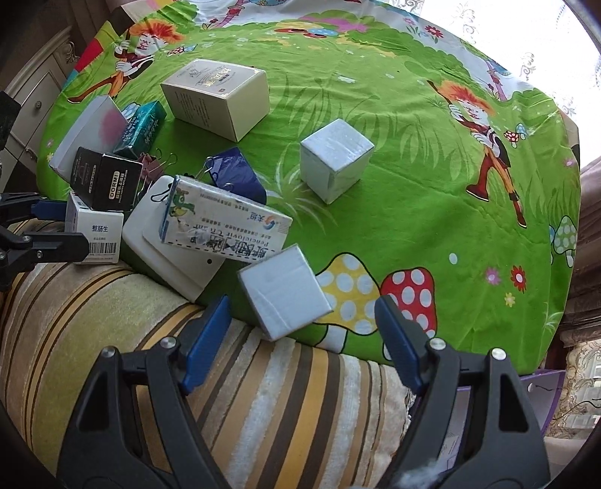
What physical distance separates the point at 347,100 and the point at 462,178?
0.150 m

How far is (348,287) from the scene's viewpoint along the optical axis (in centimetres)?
15.6

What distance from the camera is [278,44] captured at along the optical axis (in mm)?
269

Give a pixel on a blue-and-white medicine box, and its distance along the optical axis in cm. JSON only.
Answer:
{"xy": [222, 224], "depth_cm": 11.6}

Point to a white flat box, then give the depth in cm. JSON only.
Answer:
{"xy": [169, 256], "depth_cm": 13.6}

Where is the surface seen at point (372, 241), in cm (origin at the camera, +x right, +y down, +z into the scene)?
(5.1, 0.6, 16.8)

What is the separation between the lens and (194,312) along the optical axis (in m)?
0.130

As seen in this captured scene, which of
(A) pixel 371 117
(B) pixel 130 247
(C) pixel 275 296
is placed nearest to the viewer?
(C) pixel 275 296

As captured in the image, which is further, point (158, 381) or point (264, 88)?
point (264, 88)

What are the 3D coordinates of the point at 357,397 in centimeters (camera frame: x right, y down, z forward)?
(3.0, 9.2, 10.4)

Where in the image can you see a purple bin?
[541, 391]

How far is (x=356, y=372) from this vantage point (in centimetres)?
12.1

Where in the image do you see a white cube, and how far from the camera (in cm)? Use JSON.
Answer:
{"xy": [334, 164], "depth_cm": 13.7}

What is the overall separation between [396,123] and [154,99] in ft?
0.984

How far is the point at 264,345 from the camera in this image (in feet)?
0.398

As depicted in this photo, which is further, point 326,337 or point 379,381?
point 326,337

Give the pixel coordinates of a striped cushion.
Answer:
[113, 339]

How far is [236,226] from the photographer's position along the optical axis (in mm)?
121

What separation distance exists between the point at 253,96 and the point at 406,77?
23.9cm

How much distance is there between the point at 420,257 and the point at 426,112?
0.623 feet

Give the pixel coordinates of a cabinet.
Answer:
(34, 94)

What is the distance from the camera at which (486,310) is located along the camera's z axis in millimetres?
152

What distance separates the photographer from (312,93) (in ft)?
0.724
